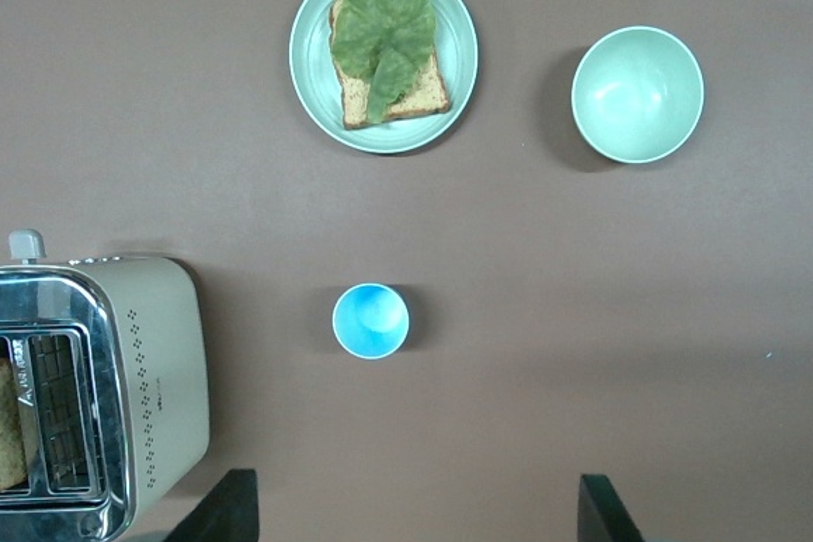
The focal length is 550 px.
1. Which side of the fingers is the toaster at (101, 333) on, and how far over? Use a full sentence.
The left-right offset of the toaster at (101, 333) with respect to the end effector is 0.282 metres to the left.
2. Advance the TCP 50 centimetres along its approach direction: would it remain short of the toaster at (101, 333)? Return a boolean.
false
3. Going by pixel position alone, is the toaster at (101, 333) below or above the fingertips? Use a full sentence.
In the photo, the toaster at (101, 333) is above the fingertips.
